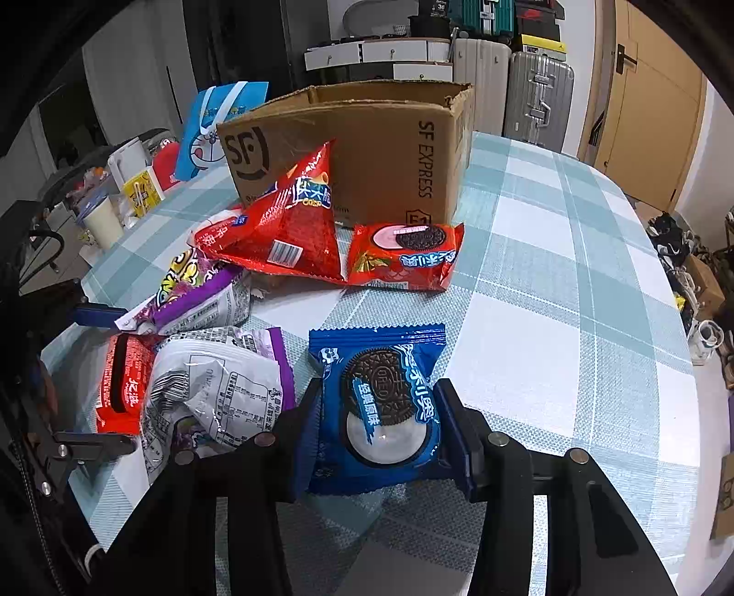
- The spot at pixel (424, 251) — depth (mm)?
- That's 166 millimetres.
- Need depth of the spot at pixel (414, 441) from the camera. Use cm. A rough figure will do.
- About 9 centimetres from the camera.
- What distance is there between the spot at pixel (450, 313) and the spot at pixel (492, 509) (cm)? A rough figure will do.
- Looks like 14 centimetres.
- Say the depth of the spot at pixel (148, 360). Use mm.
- It's about 136 millimetres away.
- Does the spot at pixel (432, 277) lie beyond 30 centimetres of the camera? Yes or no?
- no
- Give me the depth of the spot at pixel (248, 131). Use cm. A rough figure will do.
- The depth is 18 centimetres.
